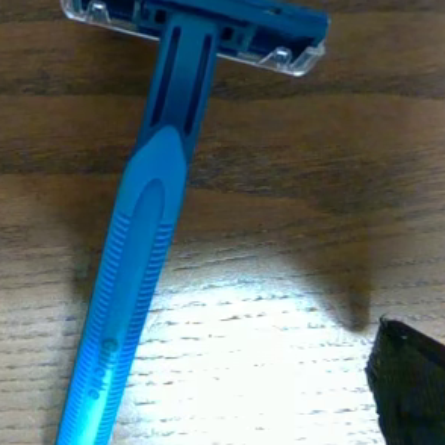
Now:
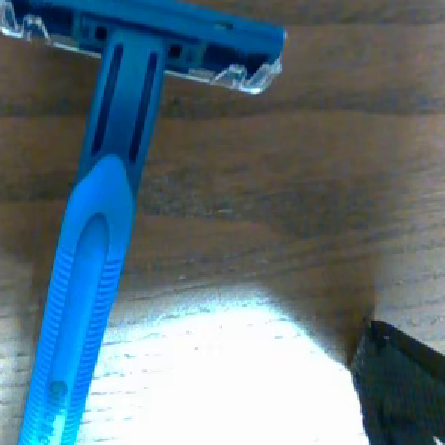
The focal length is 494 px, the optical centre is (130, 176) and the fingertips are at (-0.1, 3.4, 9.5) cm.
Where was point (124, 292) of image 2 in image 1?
[170, 261]
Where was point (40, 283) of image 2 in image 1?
[91, 251]
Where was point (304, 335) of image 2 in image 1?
[337, 308]
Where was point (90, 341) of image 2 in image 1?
[141, 300]
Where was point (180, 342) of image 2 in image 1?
[219, 312]
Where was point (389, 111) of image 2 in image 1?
[424, 95]
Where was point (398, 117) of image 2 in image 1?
[433, 100]
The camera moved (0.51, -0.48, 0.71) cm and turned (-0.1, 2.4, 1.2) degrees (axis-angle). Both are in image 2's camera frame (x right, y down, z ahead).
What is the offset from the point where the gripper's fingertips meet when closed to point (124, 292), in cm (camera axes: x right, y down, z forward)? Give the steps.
In image 1: (170, 261)
Lens distortion: small
Without the rotation = (170, 261) rotated by (0.1, -2.4, -1.2) degrees = (151, 259)
Disparity in y = 259 − 292 = -33 px
Pixels from centre = 259 − 176 = 83 px
Depth = (focal length × move down − pixels from centre × move ahead) / disparity = (494 × (-0.48) − 83 × 0.71) / (-33) = (-237.12 − 58.93) / (-33) = -296.05 / (-33) = 9.0 cm
Right of the camera = (x − centre x) × depth / focal length = (124 − 130) × 9.0 / 494 = -0.1 cm
Down from the camera = (y − centre y) × depth / focal length = (292 − 176) × 9.0 / 494 = 2.1 cm
Offset = (right, down, depth) − fingertips = (-0.1, 2.1, 9.0) − (-0.1, 3.4, 9.5) = (0.0, -1.3, -0.5) cm
Is that point where the fingertips would close? maybe
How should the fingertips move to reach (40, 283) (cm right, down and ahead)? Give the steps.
In image 1: (91, 251)
Lens distortion: small
Without the rotation = (91, 251) rotated by (0.1, -2.4, -1.2) degrees = (72, 251)
Disparity in x = 72 − 40 = 32 px
Pixels from centre = 72 − 130 = -58 px
Depth = (focal length × move right − pixels from centre × move ahead) / disparity = (494 × 0.51 − (-58) × 0.71) / 32 = (251.94 − (-41.18)) / 32 = 293.12 / 32 = 9.2 cm
Right of the camera = (x − centre x) × depth / focal length = (40 − 130) × 9.2 / 494 = -1.7 cm
Down from the camera = (y − centre y) × depth / focal length = (283 − 176) × 9.2 / 494 = 2.0 cm
Offset = (right, down, depth) − fingertips = (-1.7, 2.0, 9.2) − (-0.1, 3.4, 9.5) = (-1.6, -1.4, -0.3) cm
Is that point where the fingertips would close? maybe
